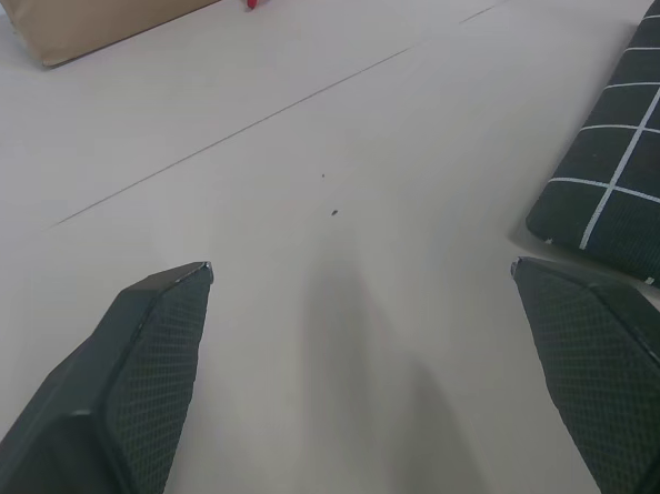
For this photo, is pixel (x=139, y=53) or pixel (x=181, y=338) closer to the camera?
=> pixel (x=181, y=338)
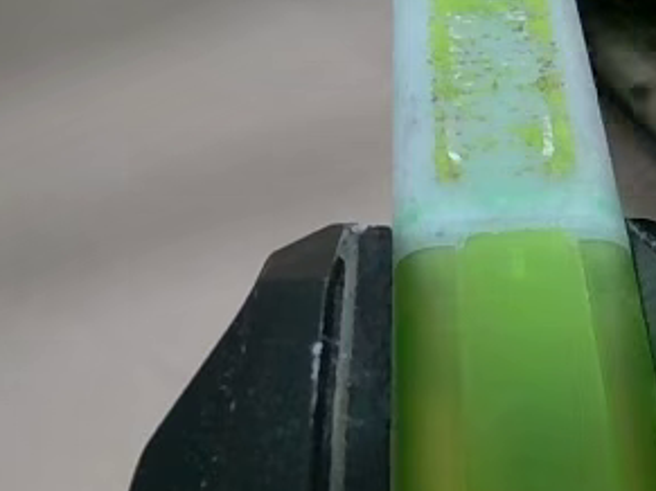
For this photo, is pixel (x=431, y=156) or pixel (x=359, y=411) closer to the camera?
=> pixel (x=359, y=411)
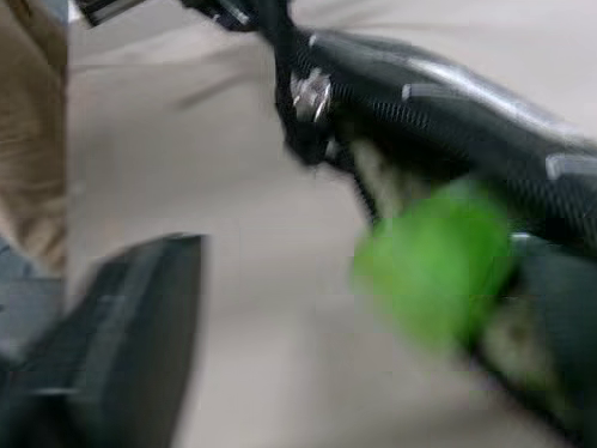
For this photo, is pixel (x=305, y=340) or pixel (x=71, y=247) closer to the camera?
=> pixel (x=305, y=340)
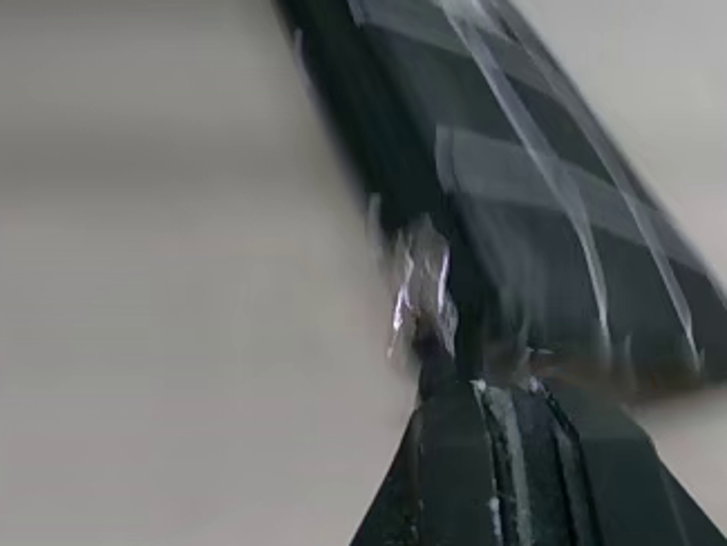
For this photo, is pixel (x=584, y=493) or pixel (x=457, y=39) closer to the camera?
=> pixel (x=584, y=493)
